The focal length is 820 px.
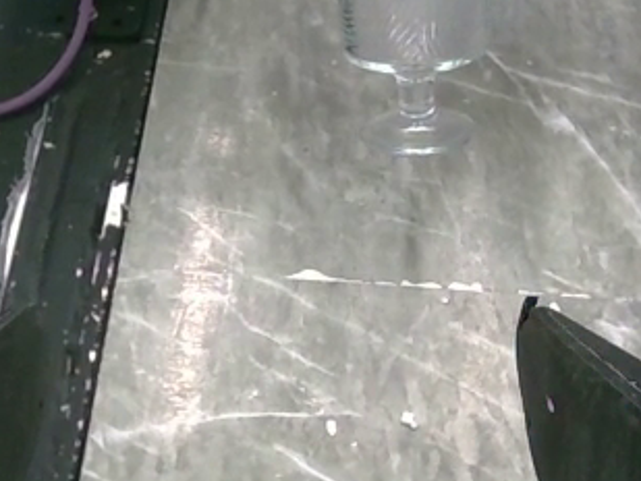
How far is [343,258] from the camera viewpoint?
0.48 meters

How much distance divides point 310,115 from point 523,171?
0.14m

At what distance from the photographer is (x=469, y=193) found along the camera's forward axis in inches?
19.44

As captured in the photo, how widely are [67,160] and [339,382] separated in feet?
0.72

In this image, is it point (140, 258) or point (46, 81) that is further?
point (46, 81)

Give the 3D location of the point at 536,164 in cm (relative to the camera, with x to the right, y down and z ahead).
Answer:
(13.2, -4.6, 49.9)

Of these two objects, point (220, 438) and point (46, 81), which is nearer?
point (220, 438)

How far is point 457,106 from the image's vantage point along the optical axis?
517 millimetres

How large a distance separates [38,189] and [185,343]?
0.14 m

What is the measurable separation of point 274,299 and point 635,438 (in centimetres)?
38.2

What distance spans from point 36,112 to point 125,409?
0.20 meters

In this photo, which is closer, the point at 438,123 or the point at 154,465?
the point at 154,465

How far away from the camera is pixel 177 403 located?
453mm

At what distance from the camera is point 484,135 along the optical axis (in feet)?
1.67

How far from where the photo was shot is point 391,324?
46.6 cm

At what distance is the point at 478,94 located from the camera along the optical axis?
519mm

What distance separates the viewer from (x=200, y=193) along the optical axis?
0.50m

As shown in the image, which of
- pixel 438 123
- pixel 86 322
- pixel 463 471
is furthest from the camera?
pixel 438 123

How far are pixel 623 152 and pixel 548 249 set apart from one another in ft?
0.27

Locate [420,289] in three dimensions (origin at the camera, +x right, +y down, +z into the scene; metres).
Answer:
(0.057, 0.028, 0.473)

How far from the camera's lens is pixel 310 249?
48.4 cm

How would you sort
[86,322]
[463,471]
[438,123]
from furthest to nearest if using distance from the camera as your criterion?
[438,123] > [86,322] > [463,471]

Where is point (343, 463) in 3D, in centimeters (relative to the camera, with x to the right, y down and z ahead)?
(1.2, 11.9, 43.9)
